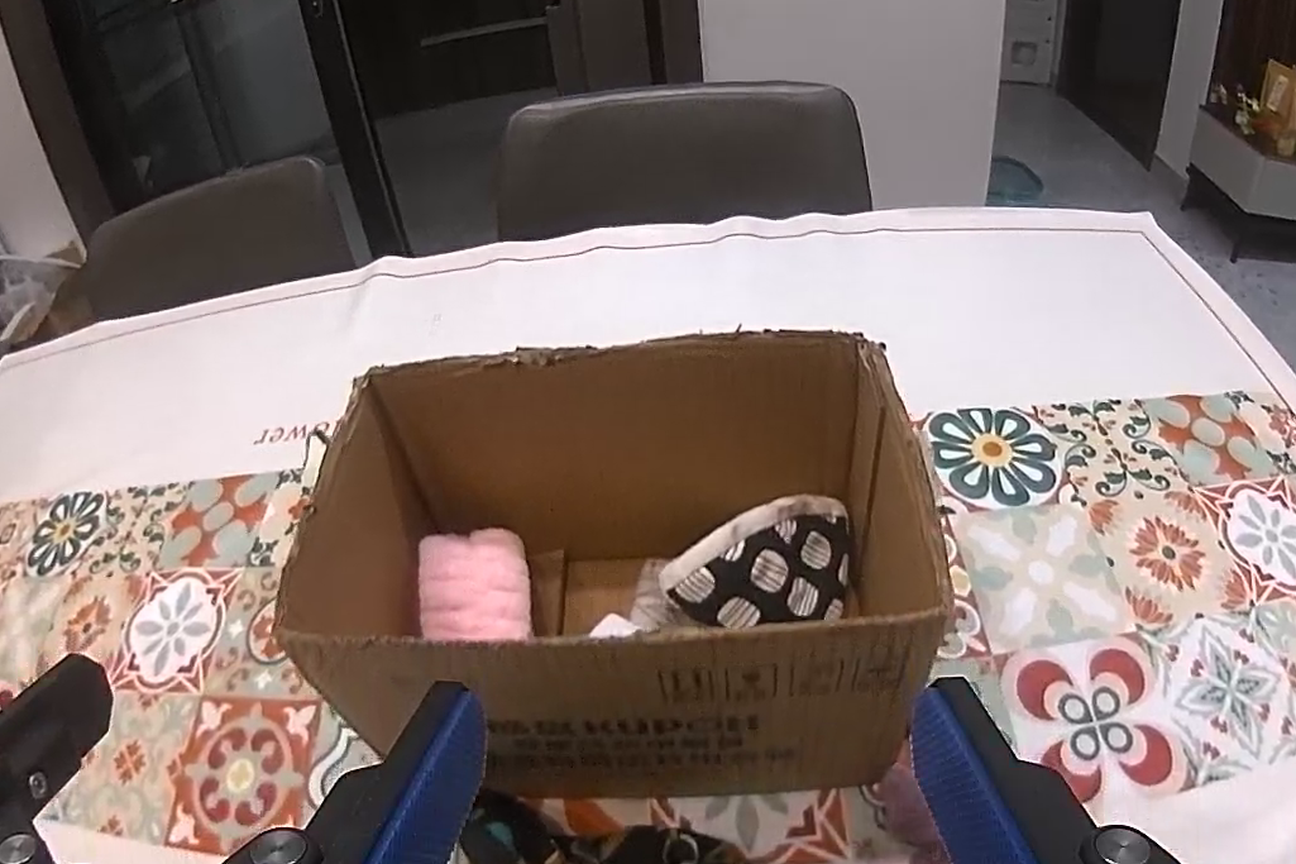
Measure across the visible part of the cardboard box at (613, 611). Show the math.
True size ≈ 19.9 cm
Endpoints: (598, 350), (624, 794)
Size in pixels = √((624 − 598)² + (794 − 350)²) = 445 px
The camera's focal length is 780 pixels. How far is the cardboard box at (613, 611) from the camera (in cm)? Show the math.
Depth = focal length × true size ÷ size in pixels = 780 × 19.9 ÷ 445 = 34.9 cm
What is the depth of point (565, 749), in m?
0.301
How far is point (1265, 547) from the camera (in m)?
0.417
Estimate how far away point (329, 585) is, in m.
0.290
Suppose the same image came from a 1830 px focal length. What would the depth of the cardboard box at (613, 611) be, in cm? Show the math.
Depth = focal length × true size ÷ size in pixels = 1830 × 19.9 ÷ 445 = 81.8 cm
